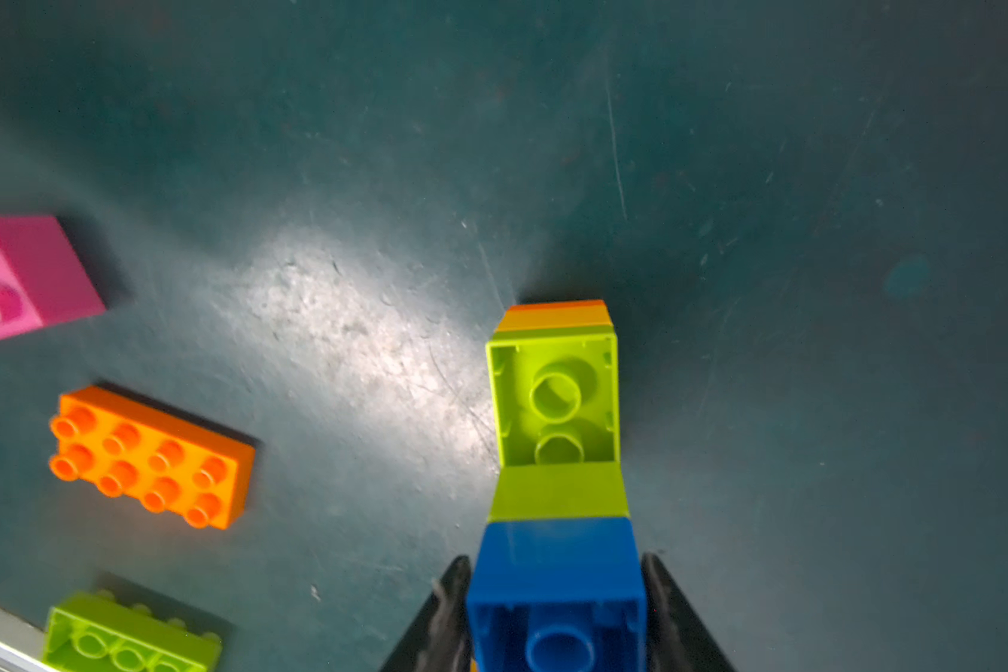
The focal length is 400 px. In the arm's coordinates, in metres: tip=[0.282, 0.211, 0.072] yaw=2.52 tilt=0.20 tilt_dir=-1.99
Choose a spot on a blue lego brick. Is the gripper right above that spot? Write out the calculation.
Blue lego brick: at (557, 599)
Spot straight below the gripper: (550, 580)
Gap right in the image ≈ 0.002 m
Gap up in the image ≈ 0.018 m (as if seen from straight overhead; perspective puts the point's pixel below the landing spot)
Image right, in the arm's axes = (cos(yaw), sin(yaw)) = (cos(2.52), sin(2.52)) = (-0.813, 0.582)
Image up, in the arm's axes = (-sin(yaw), cos(yaw)) = (-0.582, -0.813)
Move = gap right × image right + gap up × image up = 0.002 × (-0.813, 0.582) + 0.018 × (-0.582, -0.813) = (-0.012, -0.013) m
New position = tip + move = (0.282, 0.211) + (-0.012, -0.013) = (0.270, 0.198) m
Length of the move = √((-0.012)² + (-0.013)²) = 0.018 m
Lined up (within 0.02 m)? 0.018 < 0.02, so yes
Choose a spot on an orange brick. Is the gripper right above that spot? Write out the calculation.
Orange brick: at (554, 315)
Spot straight below the gripper: (550, 580)
Gap right in the image ≈ 0.000 m
Gap up in the image ≈ 0.052 m
Image right, in the arm's axes = (cos(yaw), sin(yaw)) = (cos(2.52), sin(2.52)) = (-0.813, 0.582)
Image up, in the arm's axes = (-sin(yaw), cos(yaw)) = (-0.582, -0.813)
Move = gap right × image right + gap up × image up = 0.000 × (-0.813, 0.582) + 0.052 × (-0.582, -0.813) = (-0.030, -0.042) m
New position = tip + move = (0.282, 0.211) + (-0.030, -0.042) = (0.252, 0.169) m
Length of the move = √((-0.030)² + (-0.042)²) = 0.052 m
Lined up (within 0.02 m)? 0.052 ≥ 0.02, so no
